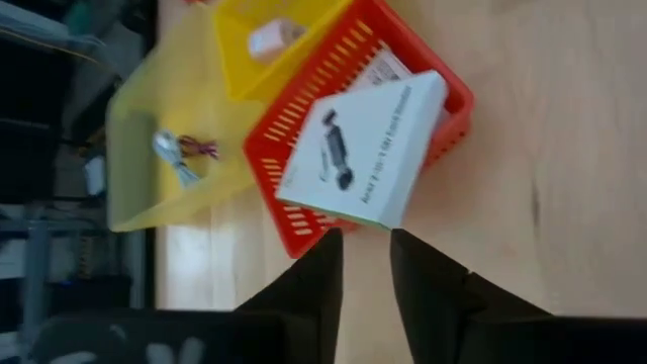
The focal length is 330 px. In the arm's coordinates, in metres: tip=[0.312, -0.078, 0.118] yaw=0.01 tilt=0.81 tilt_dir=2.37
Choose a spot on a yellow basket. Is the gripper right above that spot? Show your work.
Yellow basket: at (172, 96)
Where the gripper would land: (461, 245)
Offset right in the picture ≈ -0.364 m
Offset up in the picture ≈ 0.204 m
Picture right, in the arm's axes = (cos(yaw), sin(yaw)) = (cos(0.01), sin(0.01)) = (1.000, 0.010)
Picture up, in the arm's axes = (-sin(yaw), cos(yaw)) = (-0.010, 1.000)
Move = offset right · picture right + offset up · picture up = -0.364 · (1.000, 0.010) + 0.204 · (-0.010, 1.000) = (-0.366, 0.200) m
Goal = tip + move = (0.312, -0.078) + (-0.366, 0.200) = (-0.054, 0.122) m
Length of the move = √((-0.366)² + 0.200²) = 0.417 m
Lined up (within 0.02 m)? 0.417 ≥ 0.02, so no
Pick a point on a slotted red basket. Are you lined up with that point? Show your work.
Slotted red basket: at (369, 24)
Where the gripper would land: (461, 245)
Offset right in the picture ≈ -0.040 m
Offset up in the picture ≈ 0.153 m
Picture right, in the arm's axes = (cos(yaw), sin(yaw)) = (cos(0.01), sin(0.01)) = (1.000, 0.010)
Picture up, in the arm's axes = (-sin(yaw), cos(yaw)) = (-0.010, 1.000)
Move = offset right · picture right + offset up · picture up = -0.040 · (1.000, 0.010) + 0.153 · (-0.010, 1.000) = (-0.042, 0.153) m
Goal = tip + move = (0.312, -0.078) + (-0.042, 0.153) = (0.270, 0.075) m
Length of the move = √((-0.042)² + 0.153²) = 0.159 m
Lined up (within 0.02 m)? 0.159 ≥ 0.02, so no
